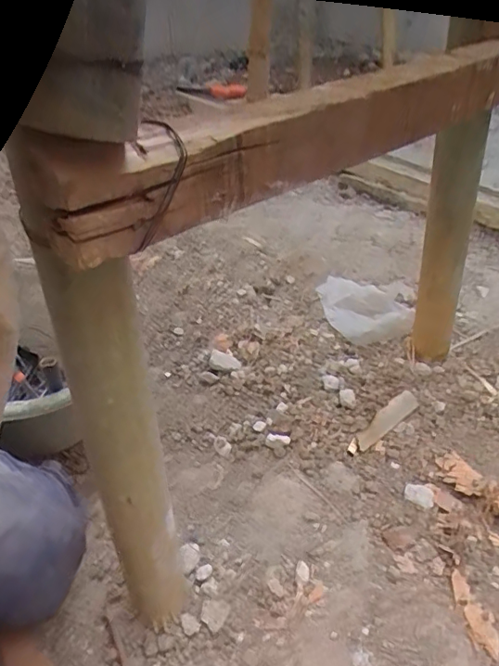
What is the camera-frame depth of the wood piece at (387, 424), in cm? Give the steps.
Opposite edges: (357, 443), (414, 395)
Real span parallel to the image plane ≈ 10.1 cm
Span in the image = √((414 − 357)² + (443 − 395)²) = 75 px
Focal length ≈ 520 px
Depth = focal length × real span / span in the image = 520 × 10.1 / 75 = 70.0 cm
